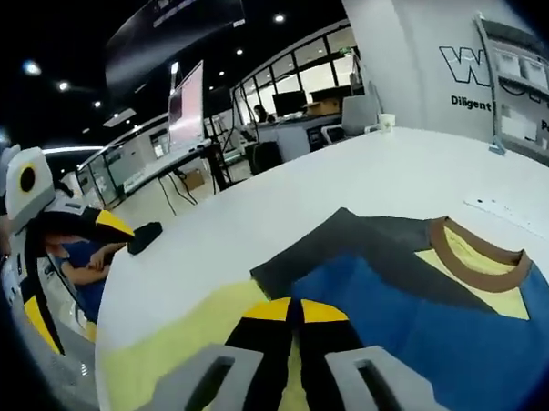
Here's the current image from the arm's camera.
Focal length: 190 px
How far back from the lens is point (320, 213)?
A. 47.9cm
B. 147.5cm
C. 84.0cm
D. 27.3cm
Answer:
D
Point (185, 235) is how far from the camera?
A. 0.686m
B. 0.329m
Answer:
B
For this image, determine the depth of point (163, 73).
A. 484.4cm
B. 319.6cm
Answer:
B
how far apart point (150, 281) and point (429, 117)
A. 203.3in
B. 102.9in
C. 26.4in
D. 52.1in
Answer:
B
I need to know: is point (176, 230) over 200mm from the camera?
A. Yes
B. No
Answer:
A
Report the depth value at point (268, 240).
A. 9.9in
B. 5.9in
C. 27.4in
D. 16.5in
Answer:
A
